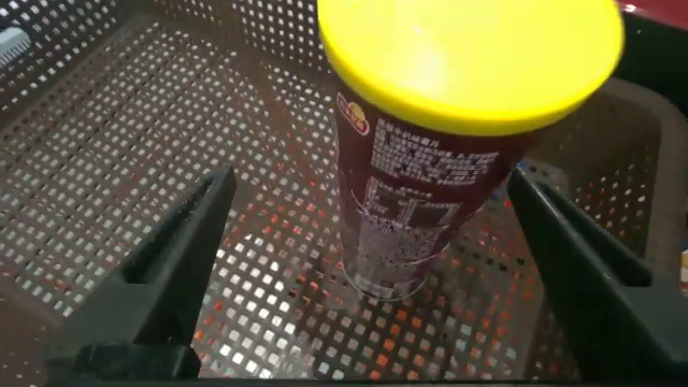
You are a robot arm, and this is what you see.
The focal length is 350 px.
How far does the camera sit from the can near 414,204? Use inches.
5.4 in

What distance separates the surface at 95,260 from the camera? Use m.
0.284 m

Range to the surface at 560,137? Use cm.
29.1 cm

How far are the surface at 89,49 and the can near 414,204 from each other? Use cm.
40.6 cm

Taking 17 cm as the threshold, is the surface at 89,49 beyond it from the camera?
yes

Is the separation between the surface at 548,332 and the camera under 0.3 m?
yes

